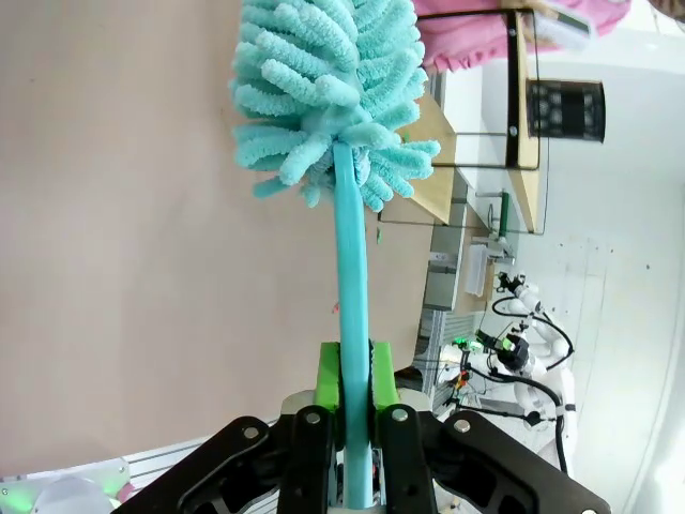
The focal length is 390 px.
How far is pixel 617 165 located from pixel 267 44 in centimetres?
397.2

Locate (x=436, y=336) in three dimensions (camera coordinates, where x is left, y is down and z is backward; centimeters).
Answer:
(-51.6, 41.2, -209.4)

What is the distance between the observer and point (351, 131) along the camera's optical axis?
0.126 m

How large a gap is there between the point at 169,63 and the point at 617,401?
4.130m

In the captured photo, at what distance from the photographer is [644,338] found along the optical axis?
285.0 centimetres

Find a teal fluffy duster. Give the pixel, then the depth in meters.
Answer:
[322,87], 0.118 meters

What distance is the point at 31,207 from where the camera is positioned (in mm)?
266

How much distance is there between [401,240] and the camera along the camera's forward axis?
0.997 metres

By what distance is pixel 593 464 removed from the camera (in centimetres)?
293.2

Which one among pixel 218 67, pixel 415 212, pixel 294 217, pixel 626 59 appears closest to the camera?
pixel 218 67

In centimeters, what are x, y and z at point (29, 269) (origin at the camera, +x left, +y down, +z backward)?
(28.6, 0.6, -27.1)

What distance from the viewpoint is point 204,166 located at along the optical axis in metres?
0.443

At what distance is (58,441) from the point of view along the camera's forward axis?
0.959 ft

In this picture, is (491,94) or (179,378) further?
(491,94)

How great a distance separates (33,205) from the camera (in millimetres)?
268

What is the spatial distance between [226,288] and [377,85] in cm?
41.5

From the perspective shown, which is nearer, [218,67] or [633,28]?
[218,67]

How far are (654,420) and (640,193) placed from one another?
2.226 metres

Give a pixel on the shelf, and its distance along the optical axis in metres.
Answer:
[524,107], 0.349 metres
